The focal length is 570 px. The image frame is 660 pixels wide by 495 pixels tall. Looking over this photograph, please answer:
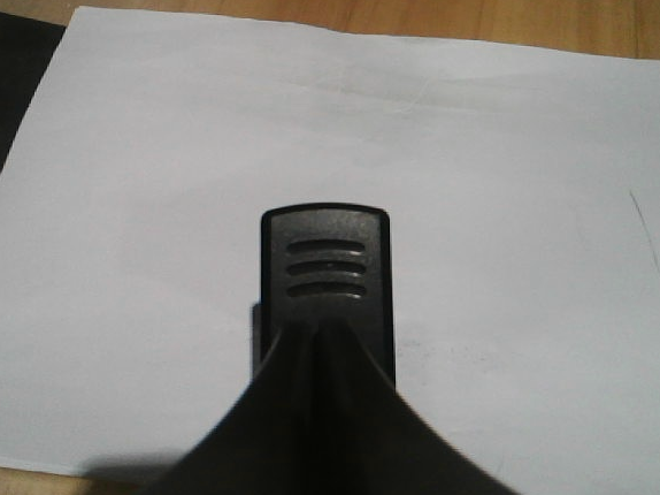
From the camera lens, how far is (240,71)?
0.865 feet

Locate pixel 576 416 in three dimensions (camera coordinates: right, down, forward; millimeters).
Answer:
(82, 56, 197)

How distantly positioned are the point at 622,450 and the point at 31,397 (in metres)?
0.197

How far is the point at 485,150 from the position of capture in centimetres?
24.2

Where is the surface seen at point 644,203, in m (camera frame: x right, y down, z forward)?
(0.125, -0.018, 0.232)

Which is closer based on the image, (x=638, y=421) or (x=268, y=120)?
(x=638, y=421)

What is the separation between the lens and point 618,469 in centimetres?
18.9

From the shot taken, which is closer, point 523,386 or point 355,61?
point 523,386

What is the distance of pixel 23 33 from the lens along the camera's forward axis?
0.269m

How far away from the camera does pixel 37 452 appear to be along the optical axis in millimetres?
188

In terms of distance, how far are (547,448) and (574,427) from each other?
0.012m

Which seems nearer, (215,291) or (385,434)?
(385,434)

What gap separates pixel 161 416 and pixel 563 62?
230mm

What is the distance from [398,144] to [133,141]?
4.54 inches

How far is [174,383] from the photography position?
0.654ft

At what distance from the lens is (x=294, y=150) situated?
0.792 feet

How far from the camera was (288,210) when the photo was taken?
0.440 ft

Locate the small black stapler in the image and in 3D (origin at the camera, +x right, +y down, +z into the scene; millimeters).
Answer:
[328, 282], at (0, 8, 129)
